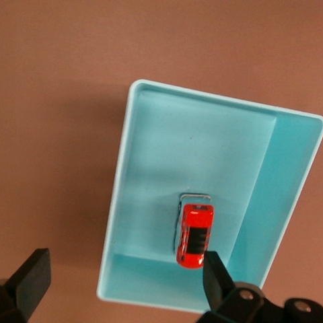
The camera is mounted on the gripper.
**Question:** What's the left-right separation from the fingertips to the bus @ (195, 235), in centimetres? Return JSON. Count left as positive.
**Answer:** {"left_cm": -8.9}

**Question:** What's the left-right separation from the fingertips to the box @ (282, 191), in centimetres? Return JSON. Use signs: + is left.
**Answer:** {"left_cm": -20.5}

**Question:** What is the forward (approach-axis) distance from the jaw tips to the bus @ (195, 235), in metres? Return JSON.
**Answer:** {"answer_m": 0.232}

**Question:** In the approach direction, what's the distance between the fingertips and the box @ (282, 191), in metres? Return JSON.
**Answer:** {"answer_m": 0.200}

